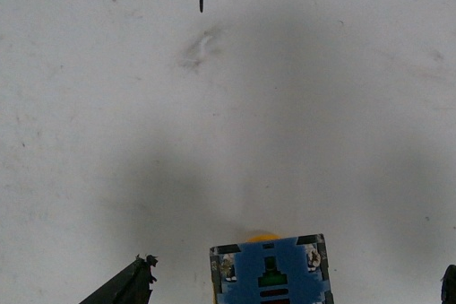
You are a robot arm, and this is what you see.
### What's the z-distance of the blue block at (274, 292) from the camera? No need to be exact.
Roughly 4 inches.

